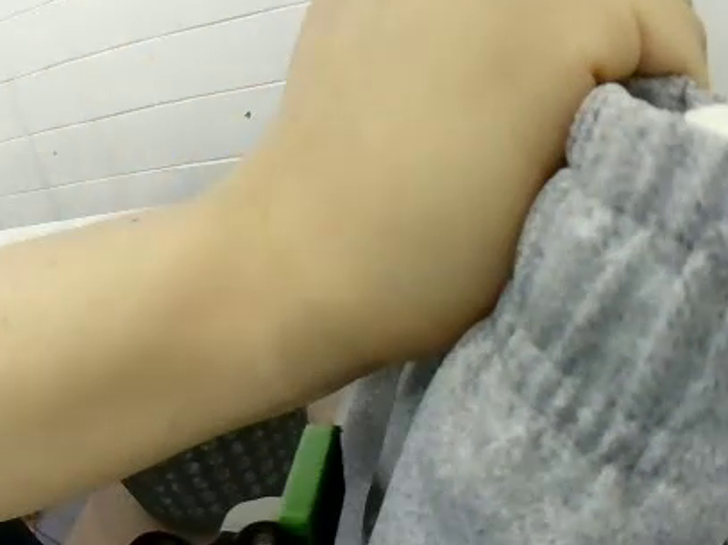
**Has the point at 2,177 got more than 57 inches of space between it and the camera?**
yes

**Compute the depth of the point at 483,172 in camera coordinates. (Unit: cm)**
The distance from the camera to the point at 483,172 is 10.1 centimeters.

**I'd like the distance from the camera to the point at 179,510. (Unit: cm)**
In camera coordinates, the point at 179,510 has a depth of 54.6 centimeters.

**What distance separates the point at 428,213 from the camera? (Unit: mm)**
Along the camera's viewing axis, the point at 428,213 is 104 millimeters out.

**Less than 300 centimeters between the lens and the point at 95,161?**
yes

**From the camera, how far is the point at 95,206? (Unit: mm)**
Looking through the camera, the point at 95,206 is about 1943 millimeters away.

